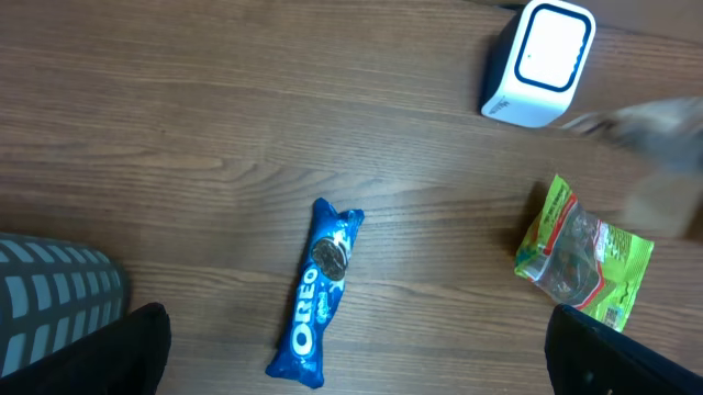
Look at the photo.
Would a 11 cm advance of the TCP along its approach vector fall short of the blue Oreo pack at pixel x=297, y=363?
yes
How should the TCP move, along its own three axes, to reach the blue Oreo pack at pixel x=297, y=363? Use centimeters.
You'd move 6 cm left, 24 cm down and 18 cm forward.
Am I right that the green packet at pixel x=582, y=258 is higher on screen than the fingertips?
Yes.
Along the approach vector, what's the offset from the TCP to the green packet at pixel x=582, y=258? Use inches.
11 in from the fingertips.
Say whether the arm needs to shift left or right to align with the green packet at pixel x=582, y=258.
I'm going with right.
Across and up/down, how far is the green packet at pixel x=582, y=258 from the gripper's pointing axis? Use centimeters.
The in-plane displacement from the gripper axis to the green packet at pixel x=582, y=258 amounts to 27 cm right and 17 cm down.
